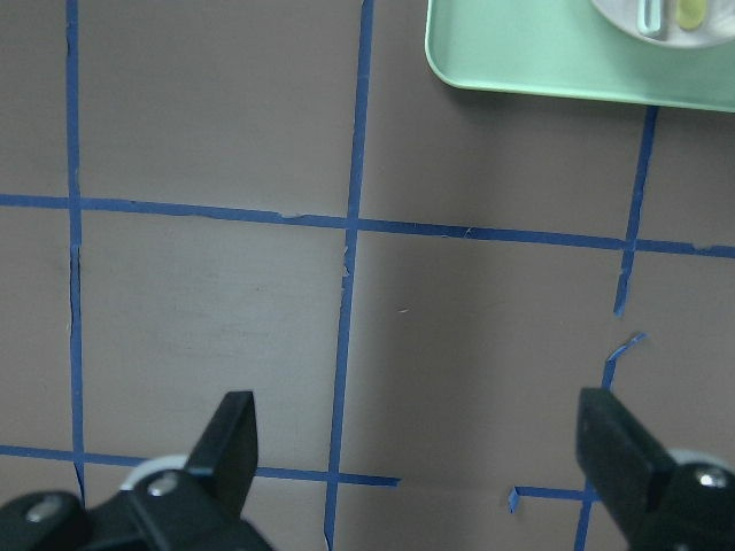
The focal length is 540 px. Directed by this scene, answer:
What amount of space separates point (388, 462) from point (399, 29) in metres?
0.38

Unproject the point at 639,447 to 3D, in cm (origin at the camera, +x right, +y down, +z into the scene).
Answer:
(5.5, 3.6, 11.2)

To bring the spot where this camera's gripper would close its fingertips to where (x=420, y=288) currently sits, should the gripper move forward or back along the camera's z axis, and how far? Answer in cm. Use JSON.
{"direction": "forward", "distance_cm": 30.8}

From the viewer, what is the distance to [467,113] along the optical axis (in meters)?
0.44

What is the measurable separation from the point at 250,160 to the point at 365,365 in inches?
8.00

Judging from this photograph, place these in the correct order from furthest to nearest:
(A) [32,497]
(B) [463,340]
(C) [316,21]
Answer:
(B) [463,340] > (C) [316,21] > (A) [32,497]

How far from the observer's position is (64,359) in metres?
0.48

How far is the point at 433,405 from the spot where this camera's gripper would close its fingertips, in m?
0.34

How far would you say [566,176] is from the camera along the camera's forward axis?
450 millimetres

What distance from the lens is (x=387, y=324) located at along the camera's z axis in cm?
47.2

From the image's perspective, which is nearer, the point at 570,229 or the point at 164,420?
the point at 570,229

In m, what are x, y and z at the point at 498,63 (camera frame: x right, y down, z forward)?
(0.099, -0.170, 0.434)

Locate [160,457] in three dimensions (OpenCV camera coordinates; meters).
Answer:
(-0.200, 0.170, 0.495)

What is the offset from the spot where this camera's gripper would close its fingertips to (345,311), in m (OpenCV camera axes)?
(-0.039, -0.005, 0.311)

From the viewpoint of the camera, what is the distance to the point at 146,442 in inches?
19.39

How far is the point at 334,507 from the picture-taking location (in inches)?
19.82

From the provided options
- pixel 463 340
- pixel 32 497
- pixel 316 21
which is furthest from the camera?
pixel 463 340

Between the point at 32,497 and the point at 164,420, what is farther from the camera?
the point at 164,420

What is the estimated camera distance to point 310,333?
0.47m

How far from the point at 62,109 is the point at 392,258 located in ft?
0.99

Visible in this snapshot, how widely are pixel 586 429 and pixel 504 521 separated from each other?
16.51 inches

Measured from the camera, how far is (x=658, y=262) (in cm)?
46.1

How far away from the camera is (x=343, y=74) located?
438mm

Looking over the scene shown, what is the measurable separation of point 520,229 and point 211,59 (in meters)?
0.29

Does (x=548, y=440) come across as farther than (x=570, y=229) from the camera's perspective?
Yes

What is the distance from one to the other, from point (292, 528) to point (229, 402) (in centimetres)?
42.8

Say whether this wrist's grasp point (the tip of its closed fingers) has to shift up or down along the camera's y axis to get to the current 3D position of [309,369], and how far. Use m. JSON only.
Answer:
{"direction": "down", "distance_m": 0.047}
